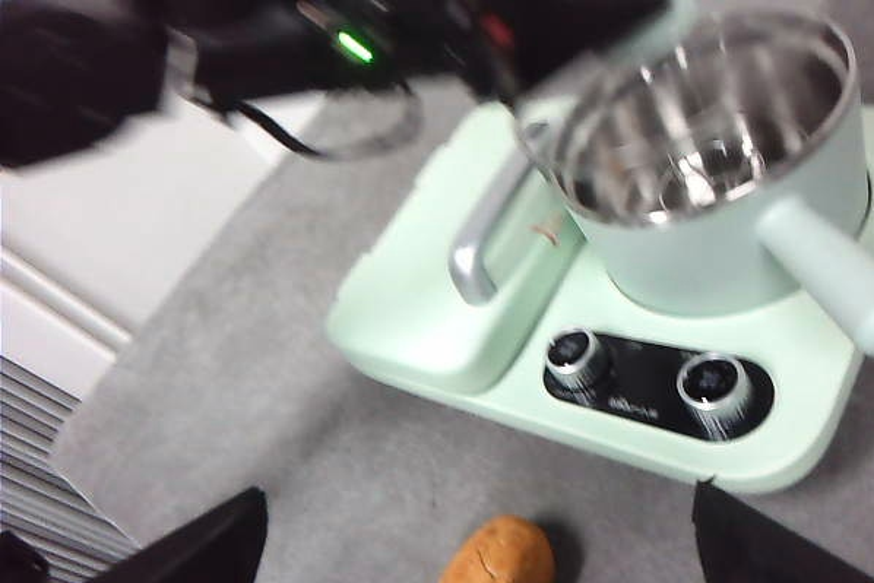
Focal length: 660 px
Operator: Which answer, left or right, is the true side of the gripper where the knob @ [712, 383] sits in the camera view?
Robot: Right
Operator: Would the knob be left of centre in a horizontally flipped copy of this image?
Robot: Yes
